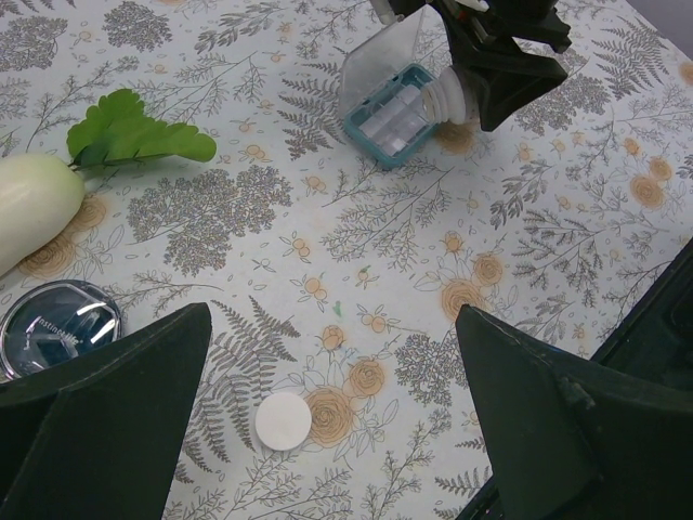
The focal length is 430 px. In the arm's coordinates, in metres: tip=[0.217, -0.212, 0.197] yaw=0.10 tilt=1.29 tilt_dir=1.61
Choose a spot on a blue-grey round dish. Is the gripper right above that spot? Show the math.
Blue-grey round dish: pixel (54, 325)
Where the gripper would land: (285, 381)
Offset right in the image ≈ -0.157 m
Offset up in the image ≈ 0.029 m
Image right, in the arm's axes = (cos(yaw), sin(yaw)) = (cos(0.10), sin(0.10)) = (0.995, 0.100)
Image up, in the arm's axes = (-sin(yaw), cos(yaw)) = (-0.100, 0.995)
Move = offset right × image right + offset up × image up = -0.157 × (0.995, 0.100) + 0.029 × (-0.100, 0.995) = (-0.159, 0.013) m
Goal = tip + move = (0.217, -0.212) + (-0.159, 0.013) = (0.058, -0.199) m
Distance to move = √((-0.159)² + 0.013²) = 0.160 m
Lined up (within 0.02 m)? 0.160 ≥ 0.02, so no
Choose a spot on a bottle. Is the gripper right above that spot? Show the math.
Bottle: pixel (441, 95)
Where the gripper would land: (285, 381)
Offset right in the image ≈ 0.114 m
Offset up in the image ≈ 0.231 m
Image right, in the arm's axes = (cos(yaw), sin(yaw)) = (cos(0.10), sin(0.10)) = (0.995, 0.100)
Image up, in the arm's axes = (-sin(yaw), cos(yaw)) = (-0.100, 0.995)
Move = offset right × image right + offset up × image up = 0.114 × (0.995, 0.100) + 0.231 × (-0.100, 0.995) = (0.090, 0.241) m
Goal = tip + move = (0.217, -0.212) + (0.090, 0.241) = (0.307, 0.029) m
Distance to move = √(0.090² + 0.241²) = 0.257 m
Lined up (within 0.02 m)? 0.257 ≥ 0.02, so no
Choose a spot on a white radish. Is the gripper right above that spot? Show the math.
White radish: pixel (33, 216)
Where the gripper would land: (285, 381)
Offset right in the image ≈ -0.175 m
Offset up in the image ≈ 0.094 m
Image right, in the arm's axes = (cos(yaw), sin(yaw)) = (cos(0.10), sin(0.10)) = (0.995, 0.100)
Image up, in the arm's axes = (-sin(yaw), cos(yaw)) = (-0.100, 0.995)
Move = offset right × image right + offset up × image up = -0.175 × (0.995, 0.100) + 0.094 × (-0.100, 0.995) = (-0.184, 0.076) m
Goal = tip + move = (0.217, -0.212) + (-0.184, 0.076) = (0.033, -0.136) m
Distance to move = √((-0.184)² + 0.076²) = 0.199 m
Lined up (within 0.02 m)? 0.199 ≥ 0.02, so no
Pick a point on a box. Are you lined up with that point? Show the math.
Box: pixel (390, 114)
Where the gripper would land: (285, 381)
Offset right in the image ≈ 0.085 m
Offset up in the image ≈ 0.251 m
Image right, in the arm's axes = (cos(yaw), sin(yaw)) = (cos(0.10), sin(0.10)) = (0.995, 0.100)
Image up, in the arm's axes = (-sin(yaw), cos(yaw)) = (-0.100, 0.995)
Move = offset right × image right + offset up × image up = 0.085 × (0.995, 0.100) + 0.251 × (-0.100, 0.995) = (0.059, 0.258) m
Goal = tip + move = (0.217, -0.212) + (0.059, 0.258) = (0.276, 0.046) m
Distance to move = √(0.059² + 0.258²) = 0.265 m
Lined up (within 0.02 m)? 0.265 ≥ 0.02, so no
